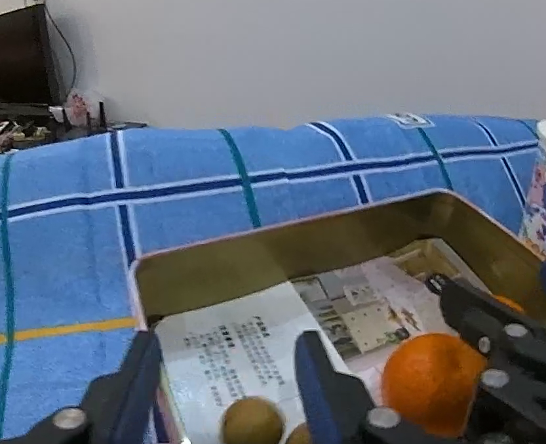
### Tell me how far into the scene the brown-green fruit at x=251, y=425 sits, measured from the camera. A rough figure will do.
13 centimetres

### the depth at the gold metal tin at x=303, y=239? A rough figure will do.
21 centimetres

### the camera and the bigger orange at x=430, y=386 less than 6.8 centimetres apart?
no

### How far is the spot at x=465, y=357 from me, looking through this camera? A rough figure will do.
14 centimetres

